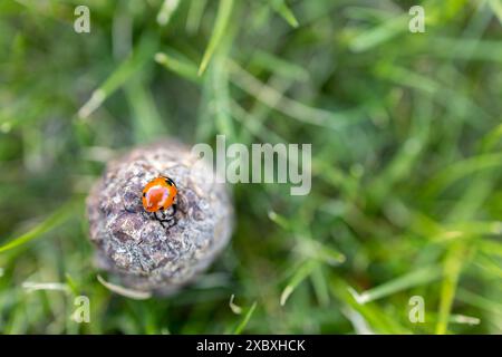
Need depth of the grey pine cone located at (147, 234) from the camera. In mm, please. 137 mm.
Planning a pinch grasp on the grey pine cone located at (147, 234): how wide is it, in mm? 23 mm.
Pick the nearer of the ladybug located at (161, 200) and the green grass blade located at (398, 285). The ladybug.
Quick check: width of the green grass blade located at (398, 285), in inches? 0.1 in.
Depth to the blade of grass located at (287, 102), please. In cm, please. 19.1 cm.
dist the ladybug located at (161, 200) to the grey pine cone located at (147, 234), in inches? 0.3 in.
